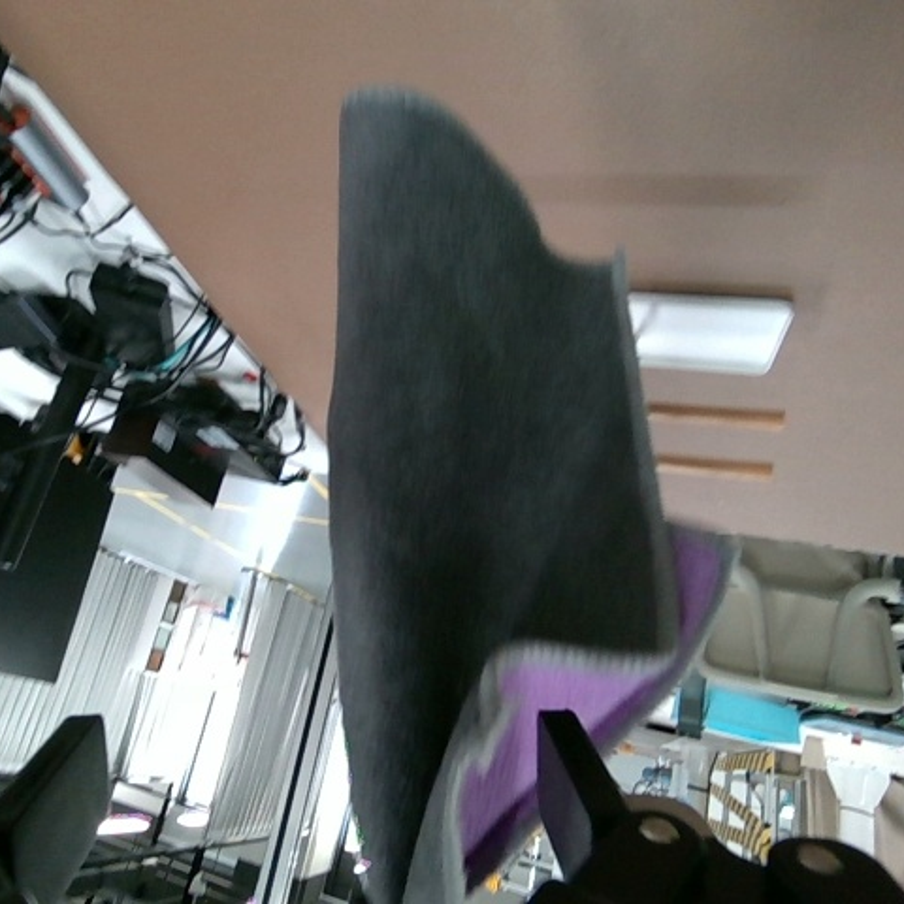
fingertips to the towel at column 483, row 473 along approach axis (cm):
2.9
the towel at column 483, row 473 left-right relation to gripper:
right
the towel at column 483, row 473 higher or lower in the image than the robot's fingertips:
higher
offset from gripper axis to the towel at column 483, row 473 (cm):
right: 3.9, then up: 5.2
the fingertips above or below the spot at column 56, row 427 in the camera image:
below
